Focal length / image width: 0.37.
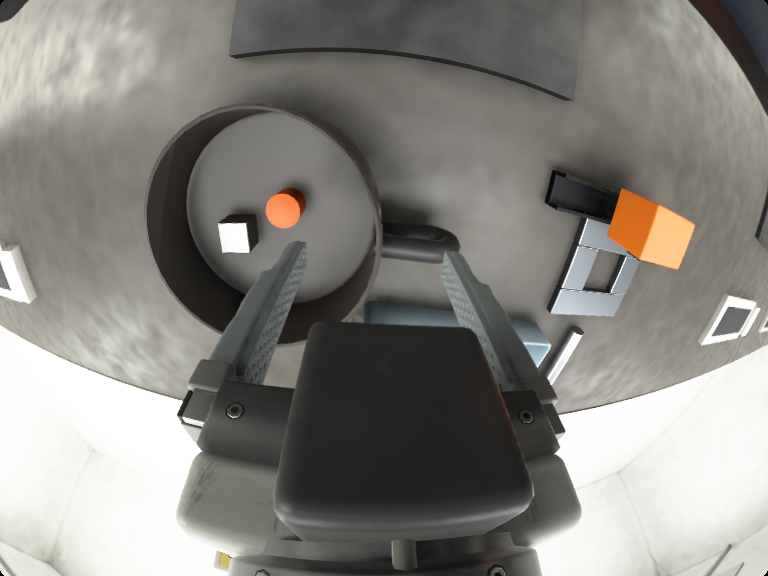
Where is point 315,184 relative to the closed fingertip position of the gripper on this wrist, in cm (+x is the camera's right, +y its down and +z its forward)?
(-5.4, -7.2, 6.5)

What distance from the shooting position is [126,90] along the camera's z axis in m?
0.159

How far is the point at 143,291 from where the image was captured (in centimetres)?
28.6

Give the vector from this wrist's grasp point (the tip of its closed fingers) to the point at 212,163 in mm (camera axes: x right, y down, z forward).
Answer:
(-152, -97, 46)

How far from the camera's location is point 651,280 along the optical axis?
0.999 ft

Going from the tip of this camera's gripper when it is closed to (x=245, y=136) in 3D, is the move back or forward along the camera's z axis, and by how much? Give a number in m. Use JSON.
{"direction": "forward", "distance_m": 0.037}

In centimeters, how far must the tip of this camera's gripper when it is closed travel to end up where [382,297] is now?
13.7

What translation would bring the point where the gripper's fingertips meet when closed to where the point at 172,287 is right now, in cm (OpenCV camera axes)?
(-18.4, 1.7, 4.2)

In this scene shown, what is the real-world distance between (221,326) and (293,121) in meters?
0.193

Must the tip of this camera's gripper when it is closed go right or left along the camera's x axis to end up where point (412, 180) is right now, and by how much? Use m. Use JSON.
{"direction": "right", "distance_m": 0.030}

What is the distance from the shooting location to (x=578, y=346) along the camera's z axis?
1.188ft

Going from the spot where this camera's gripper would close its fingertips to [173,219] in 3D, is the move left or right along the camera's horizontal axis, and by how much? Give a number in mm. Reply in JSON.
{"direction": "left", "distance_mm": 191}

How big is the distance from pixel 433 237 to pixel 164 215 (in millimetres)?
238

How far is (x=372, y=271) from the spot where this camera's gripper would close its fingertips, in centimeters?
4.0

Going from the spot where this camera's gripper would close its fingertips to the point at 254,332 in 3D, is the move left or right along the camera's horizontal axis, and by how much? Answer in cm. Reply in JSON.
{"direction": "left", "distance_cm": 3.9}

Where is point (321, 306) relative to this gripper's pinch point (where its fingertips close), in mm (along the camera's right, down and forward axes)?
(-56, 35, 107)

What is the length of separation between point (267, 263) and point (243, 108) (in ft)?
0.522

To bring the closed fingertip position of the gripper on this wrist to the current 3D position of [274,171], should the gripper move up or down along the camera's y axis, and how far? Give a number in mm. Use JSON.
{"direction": "up", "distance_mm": 84}

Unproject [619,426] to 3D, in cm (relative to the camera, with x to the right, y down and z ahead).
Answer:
(302.3, 177.8, 250.7)

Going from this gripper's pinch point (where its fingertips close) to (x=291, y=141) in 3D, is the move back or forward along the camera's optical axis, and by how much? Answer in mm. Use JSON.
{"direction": "forward", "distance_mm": 44}
